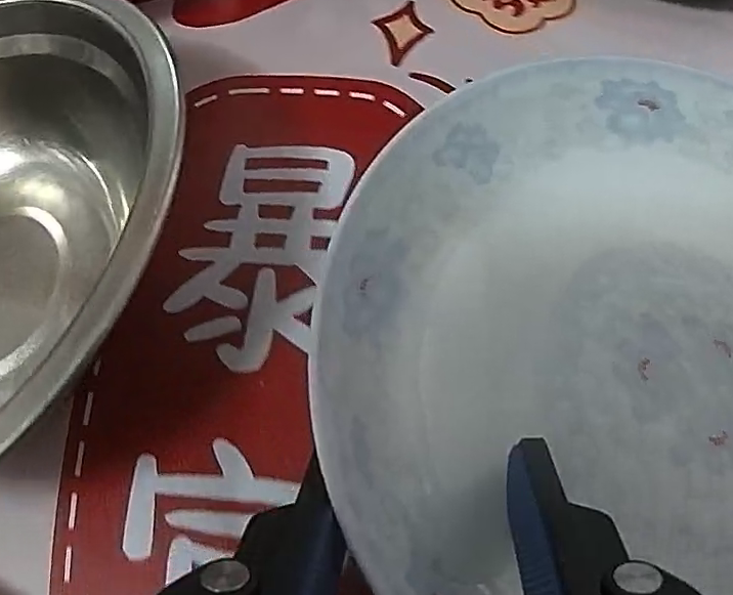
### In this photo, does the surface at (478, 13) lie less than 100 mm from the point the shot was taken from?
No

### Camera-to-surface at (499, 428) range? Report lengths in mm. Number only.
132

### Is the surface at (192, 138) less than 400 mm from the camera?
Yes

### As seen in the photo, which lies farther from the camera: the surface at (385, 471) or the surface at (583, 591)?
surface at (385, 471)

